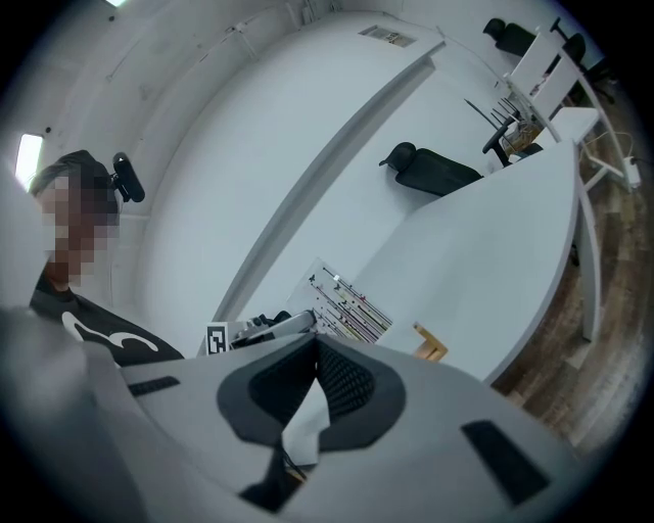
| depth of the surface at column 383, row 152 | 36in |
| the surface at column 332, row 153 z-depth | 38in |
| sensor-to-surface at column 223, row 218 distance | 40in |
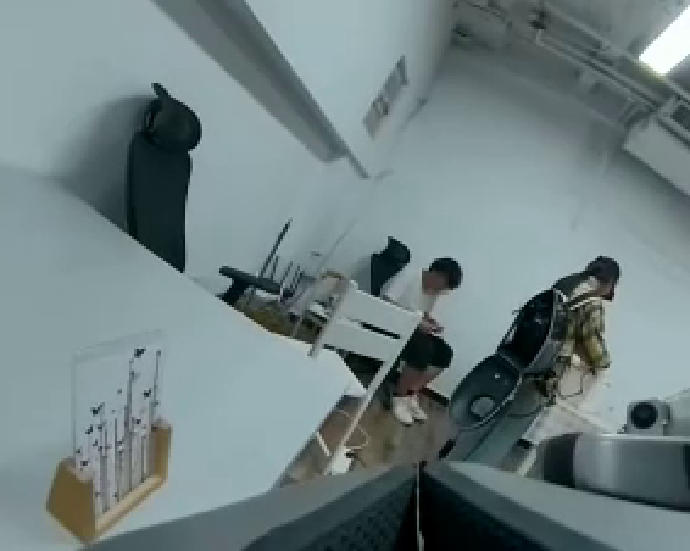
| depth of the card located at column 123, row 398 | 9in |
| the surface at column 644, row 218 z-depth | 93in |
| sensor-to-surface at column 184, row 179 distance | 48in |
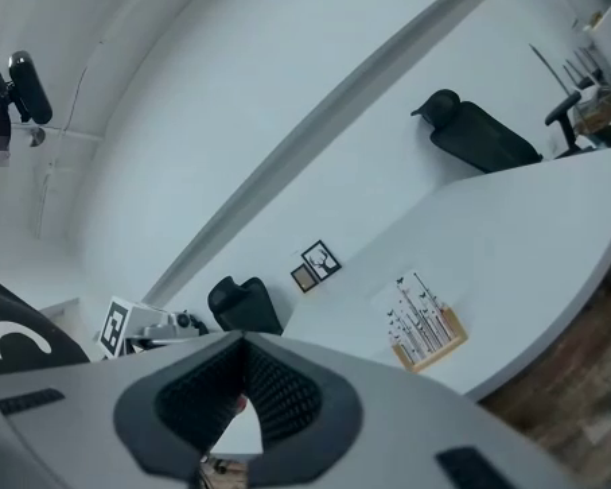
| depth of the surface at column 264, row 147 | 38in |
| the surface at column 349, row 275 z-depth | 35in |
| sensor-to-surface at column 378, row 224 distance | 42in |
